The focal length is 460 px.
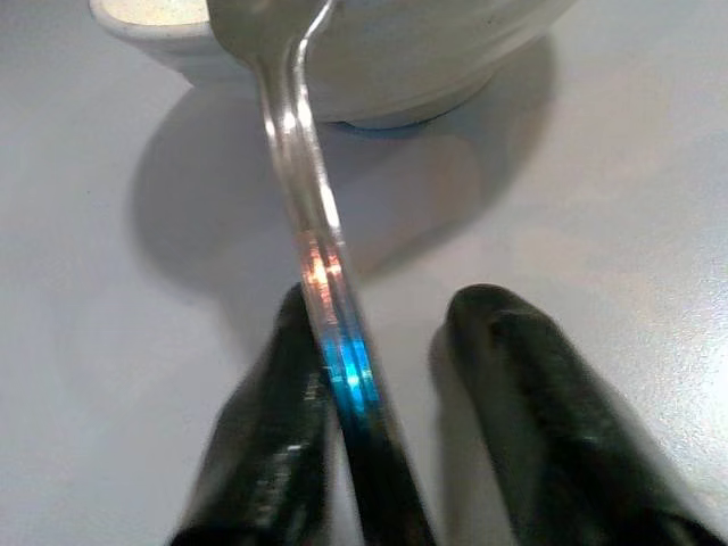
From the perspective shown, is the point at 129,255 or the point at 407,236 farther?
the point at 129,255

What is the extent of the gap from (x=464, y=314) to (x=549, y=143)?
0.194 feet

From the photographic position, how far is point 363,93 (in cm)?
10.8

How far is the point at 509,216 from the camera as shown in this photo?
117 millimetres

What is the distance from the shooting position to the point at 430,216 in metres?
0.124

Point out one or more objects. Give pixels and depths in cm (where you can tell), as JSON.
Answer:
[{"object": "fork", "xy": [306, 226]}, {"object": "bowl", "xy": [377, 68], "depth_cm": 9.2}]

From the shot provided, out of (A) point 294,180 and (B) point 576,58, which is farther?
(B) point 576,58

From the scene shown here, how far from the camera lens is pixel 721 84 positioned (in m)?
0.119

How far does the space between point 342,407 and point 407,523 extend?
0.018 m

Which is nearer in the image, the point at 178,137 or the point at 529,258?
the point at 529,258

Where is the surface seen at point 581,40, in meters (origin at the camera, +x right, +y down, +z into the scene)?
(0.068, -0.072, 0.143)

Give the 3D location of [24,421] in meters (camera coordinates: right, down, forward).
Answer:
(-0.094, 0.042, 0.127)

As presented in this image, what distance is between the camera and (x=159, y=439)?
11.2 centimetres

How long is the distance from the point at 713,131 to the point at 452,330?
0.270ft

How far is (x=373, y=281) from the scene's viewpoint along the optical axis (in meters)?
0.118

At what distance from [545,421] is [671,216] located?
7.0 centimetres

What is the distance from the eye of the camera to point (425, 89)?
0.364ft

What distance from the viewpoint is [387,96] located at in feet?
0.361
